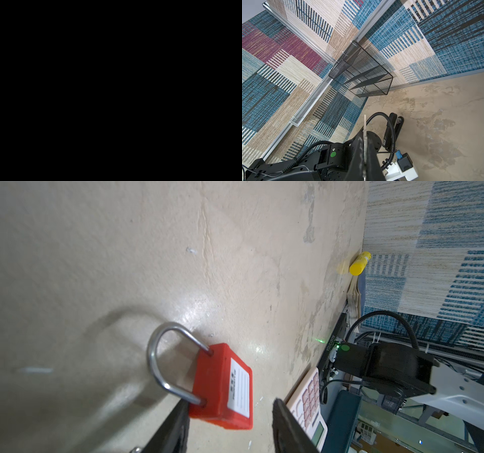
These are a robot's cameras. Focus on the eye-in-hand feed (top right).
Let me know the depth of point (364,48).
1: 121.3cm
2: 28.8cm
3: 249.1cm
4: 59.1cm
4
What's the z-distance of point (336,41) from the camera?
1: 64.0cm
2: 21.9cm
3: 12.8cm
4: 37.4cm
1
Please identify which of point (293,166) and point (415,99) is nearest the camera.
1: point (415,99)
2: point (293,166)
2
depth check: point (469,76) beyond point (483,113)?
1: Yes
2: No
1
